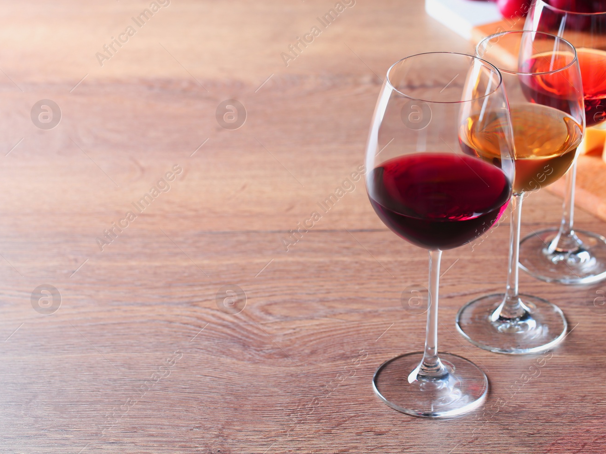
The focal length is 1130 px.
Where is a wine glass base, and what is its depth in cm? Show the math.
Position in the image: (430, 392)
Opposite edges: (373, 383), (486, 390)
Apparent size = √((486 - 373)² + (390 - 383)²) = 113 px
True size ≈ 7.0 cm
Distance from the camera = focal length × true size / apparent size = 1130 × 7.0 / 113 = 70.0 cm
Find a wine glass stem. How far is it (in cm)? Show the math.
Position in the image: (431, 341)
Opposite edges: (429, 378), (435, 250)
Apparent size = √((435 - 429)² + (378 - 250)²) = 128 px
True size ≈ 7.9 cm
Distance from the camera = focal length × true size / apparent size = 1130 × 7.9 / 128 = 69.7 cm
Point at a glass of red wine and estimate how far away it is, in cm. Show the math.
Position in the image: (439, 200)
Opposite edges: (430, 416), (445, 52)
Apparent size = √((445 - 430)² + (416 - 52)²) = 364 px
True size ≈ 20.3 cm
Distance from the camera = focal length × true size / apparent size = 1130 × 20.3 / 364 = 63.0 cm
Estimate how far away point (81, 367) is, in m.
0.723
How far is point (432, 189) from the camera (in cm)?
62.7
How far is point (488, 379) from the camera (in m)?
0.705
